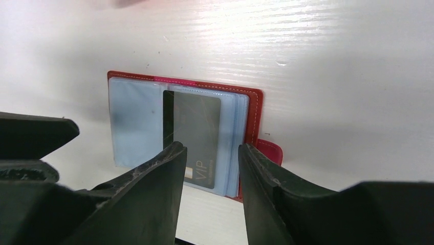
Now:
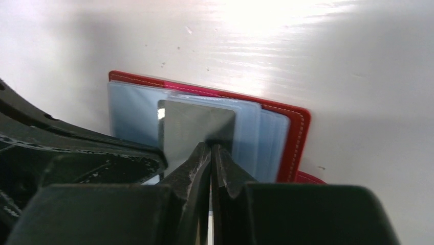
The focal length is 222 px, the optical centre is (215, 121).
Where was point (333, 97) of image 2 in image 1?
[273, 78]
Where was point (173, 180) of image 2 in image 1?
on the gripper
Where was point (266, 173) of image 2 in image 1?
[233, 143]
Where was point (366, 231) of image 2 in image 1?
on the gripper
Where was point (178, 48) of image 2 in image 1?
[159, 52]
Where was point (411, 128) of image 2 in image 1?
[326, 95]
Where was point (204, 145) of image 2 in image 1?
moved
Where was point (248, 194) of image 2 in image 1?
on the gripper
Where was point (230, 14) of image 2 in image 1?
[196, 24]
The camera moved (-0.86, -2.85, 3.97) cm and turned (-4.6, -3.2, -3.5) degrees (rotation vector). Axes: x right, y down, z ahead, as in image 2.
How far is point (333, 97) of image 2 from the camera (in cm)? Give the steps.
In image 1: (273, 78)
Lens distortion: small
With the camera's turn undone = (273, 78) rotated by (4.6, 3.2, 3.5) degrees = (291, 62)
Shift in x = 291 - 333 = -42 px
Pixels from centre = 291 - 215 = 76 px
Depth = (focal length · move right - pixels from centre · move ahead) / shift = (222 · (-0.86) - 76 · 3.97) / (-42) = (-190.92 - 301.72) / (-42) = -492.64 / (-42) = 11.7 cm
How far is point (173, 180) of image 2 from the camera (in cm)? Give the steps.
In image 1: it moves with the camera, so can't triangulate
Estimated depth ≈ 8.3 cm
